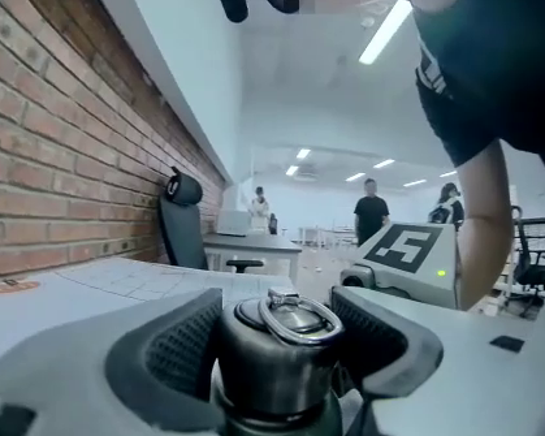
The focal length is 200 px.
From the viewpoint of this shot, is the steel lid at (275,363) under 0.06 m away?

No

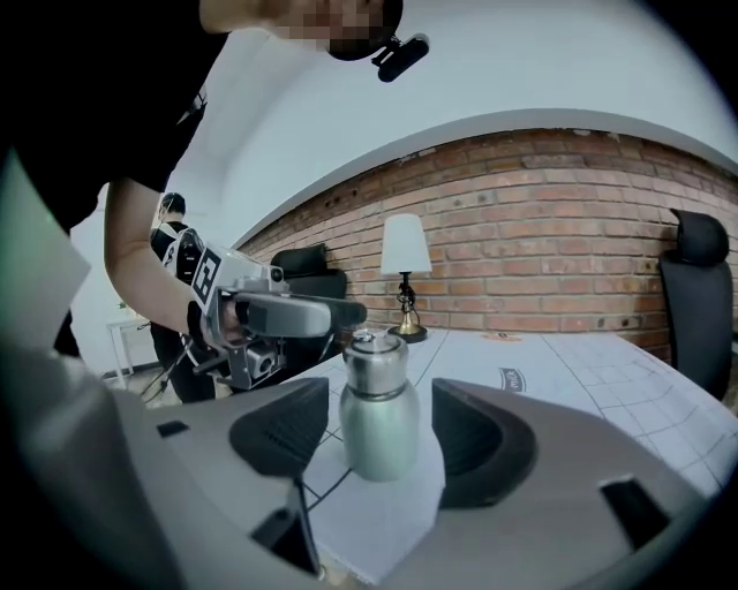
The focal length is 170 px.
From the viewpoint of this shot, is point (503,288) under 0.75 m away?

Yes

